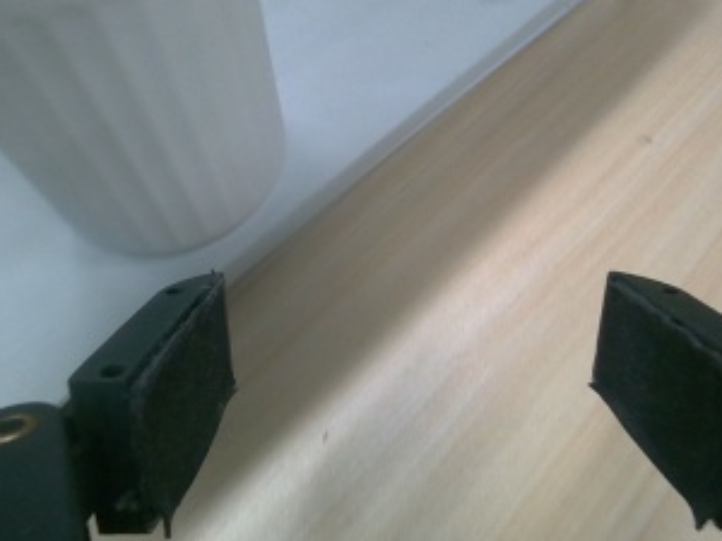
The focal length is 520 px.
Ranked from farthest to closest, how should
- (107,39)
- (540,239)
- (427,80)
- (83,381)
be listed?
(427,80), (540,239), (107,39), (83,381)

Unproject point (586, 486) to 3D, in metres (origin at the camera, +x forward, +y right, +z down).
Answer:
(0.147, 0.064, 0.062)

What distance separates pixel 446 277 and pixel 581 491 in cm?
7.8

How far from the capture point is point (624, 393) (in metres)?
0.090

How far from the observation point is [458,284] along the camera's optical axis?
18.2 centimetres

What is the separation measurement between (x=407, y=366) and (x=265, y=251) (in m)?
0.064

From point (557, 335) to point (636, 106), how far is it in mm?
122

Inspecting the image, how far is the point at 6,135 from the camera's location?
0.402 feet

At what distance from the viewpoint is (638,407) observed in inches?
3.40

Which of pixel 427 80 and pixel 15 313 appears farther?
pixel 427 80

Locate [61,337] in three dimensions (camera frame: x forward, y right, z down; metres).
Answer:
(0.158, -0.091, 0.021)

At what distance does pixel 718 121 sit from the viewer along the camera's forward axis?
8.72 inches

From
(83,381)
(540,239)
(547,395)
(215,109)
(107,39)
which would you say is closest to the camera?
(83,381)

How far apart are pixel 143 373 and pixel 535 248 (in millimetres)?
153

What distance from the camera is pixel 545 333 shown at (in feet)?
0.563

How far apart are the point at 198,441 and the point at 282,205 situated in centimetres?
11.3

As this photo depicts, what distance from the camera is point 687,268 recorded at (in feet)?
0.601

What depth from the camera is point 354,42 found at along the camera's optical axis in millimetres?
232

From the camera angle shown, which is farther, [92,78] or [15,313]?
[15,313]

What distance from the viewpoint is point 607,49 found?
0.248 m

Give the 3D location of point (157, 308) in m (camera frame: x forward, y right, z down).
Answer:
(0.085, -0.033, 0.006)

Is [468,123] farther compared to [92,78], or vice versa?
[468,123]

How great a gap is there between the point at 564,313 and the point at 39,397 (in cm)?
16.4
